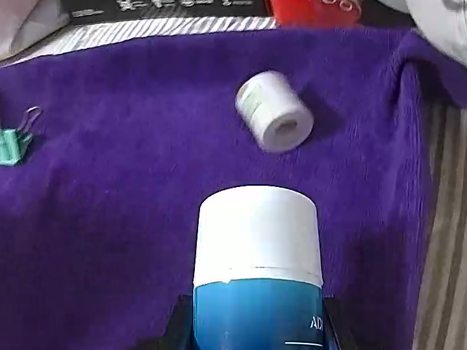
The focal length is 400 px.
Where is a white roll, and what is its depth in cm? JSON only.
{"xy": [277, 117], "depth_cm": 18.1}
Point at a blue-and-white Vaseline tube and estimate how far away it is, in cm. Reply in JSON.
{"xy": [258, 339], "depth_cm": 9.1}
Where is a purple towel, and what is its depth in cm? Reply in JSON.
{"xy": [56, 261], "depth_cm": 20.4}
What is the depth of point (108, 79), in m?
0.25
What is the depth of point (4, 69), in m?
0.27
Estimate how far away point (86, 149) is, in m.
0.24
